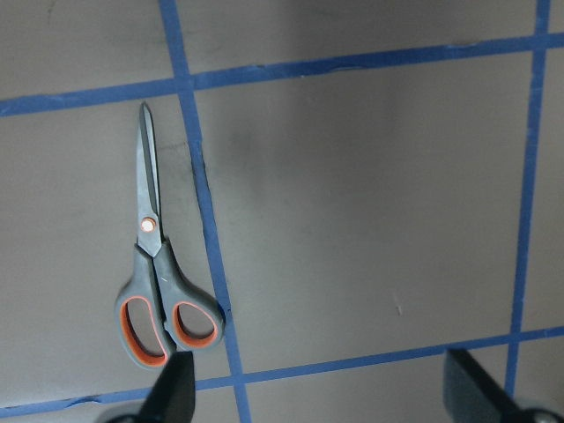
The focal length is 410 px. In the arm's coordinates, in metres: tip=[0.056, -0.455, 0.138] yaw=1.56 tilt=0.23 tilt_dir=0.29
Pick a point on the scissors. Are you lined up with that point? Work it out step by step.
Scissors: pixel (157, 282)
Going straight down, the gripper lands at: (286, 225)
Error right in the picture: about -0.098 m
Error up in the picture: about -0.042 m
Picture right, in the arm's axes = (cos(yaw), sin(yaw)) = (cos(1.56), sin(1.56)) = (0.011, 1.000)
Picture up, in the arm's axes = (-sin(yaw), cos(yaw)) = (-1.000, 0.011)
Move = error right * picture right + error up * picture up = -0.098 * (0.011, 1.000) + (-0.042) * (-1.000, 0.011) = (0.041, -0.098) m
Target = tip + move = (0.056, -0.455) + (0.041, -0.098) = (0.097, -0.553) m
Length of the move = sqrt(0.041^2 + (-0.098)^2) = 0.106 m
Lined up (within 0.02 m)? 0.106 >= 0.02, so no
